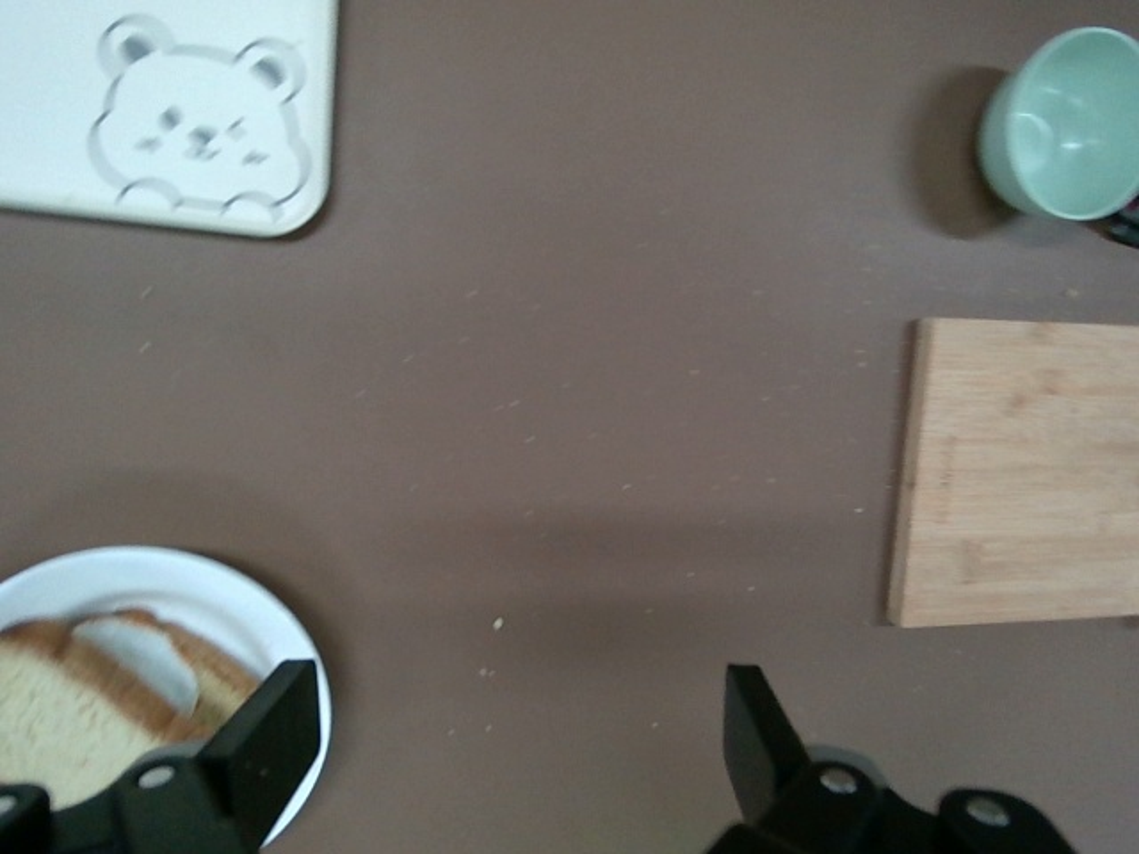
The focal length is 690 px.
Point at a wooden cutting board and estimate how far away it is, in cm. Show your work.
Position in the image: (1018, 507)
Edges: (1013, 322), (1013, 620)
Size in the image = 620 − 322 = 298 px
True size ≈ 23.6 cm
Depth = focal length × true size ÷ size in the image = 690 × 23.6 ÷ 298 = 54.6 cm
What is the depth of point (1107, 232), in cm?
52.8
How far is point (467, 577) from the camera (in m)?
0.472
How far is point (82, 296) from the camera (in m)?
0.403
